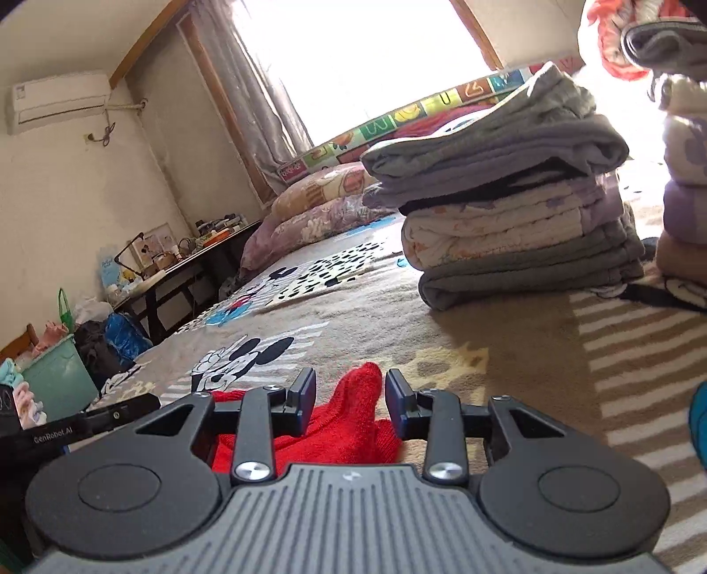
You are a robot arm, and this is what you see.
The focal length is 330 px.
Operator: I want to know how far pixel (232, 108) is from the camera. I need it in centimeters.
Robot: Somewhere near 159.8 centimeters.
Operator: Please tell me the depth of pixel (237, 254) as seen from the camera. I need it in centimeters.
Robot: About 213.4 centimeters.
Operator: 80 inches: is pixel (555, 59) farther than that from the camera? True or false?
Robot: False
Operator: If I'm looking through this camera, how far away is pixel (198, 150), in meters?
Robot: The depth is 1.899 meters.
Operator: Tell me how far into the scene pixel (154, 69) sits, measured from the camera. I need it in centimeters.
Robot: It's roughly 168.4 centimeters from the lens.
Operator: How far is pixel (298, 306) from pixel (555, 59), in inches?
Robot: About 61.6 inches, straight-line.
